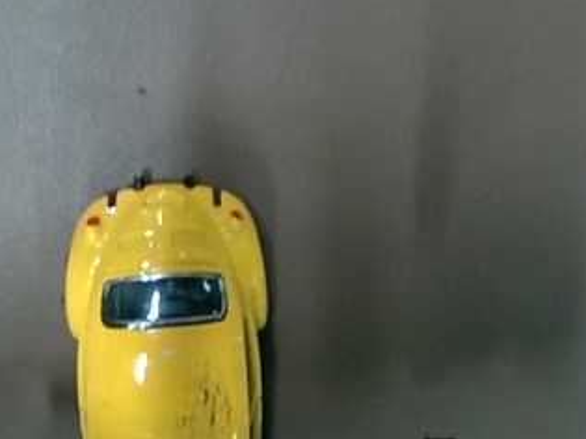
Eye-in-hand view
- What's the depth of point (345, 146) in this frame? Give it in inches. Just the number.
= 7.1
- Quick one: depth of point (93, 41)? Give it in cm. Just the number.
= 16.6
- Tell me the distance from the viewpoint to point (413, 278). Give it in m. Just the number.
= 0.189
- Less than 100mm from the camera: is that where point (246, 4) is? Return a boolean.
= false
